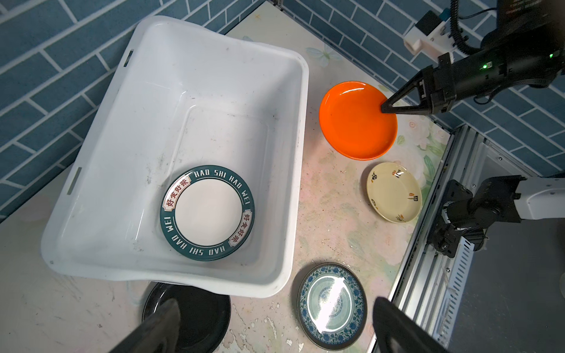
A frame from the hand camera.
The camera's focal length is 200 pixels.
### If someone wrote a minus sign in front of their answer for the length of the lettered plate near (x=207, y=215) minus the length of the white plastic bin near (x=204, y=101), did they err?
no

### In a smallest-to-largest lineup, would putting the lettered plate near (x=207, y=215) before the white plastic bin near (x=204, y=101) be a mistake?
no

